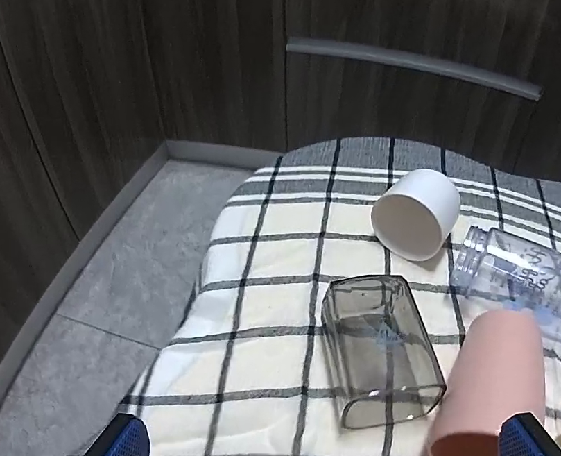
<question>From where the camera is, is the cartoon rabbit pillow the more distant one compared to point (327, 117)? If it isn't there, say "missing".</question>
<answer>missing</answer>
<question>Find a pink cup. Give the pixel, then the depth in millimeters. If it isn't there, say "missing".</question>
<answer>(492, 391), 214 millimetres</answer>
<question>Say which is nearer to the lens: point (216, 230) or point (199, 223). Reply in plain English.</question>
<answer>I'd say point (216, 230).</answer>
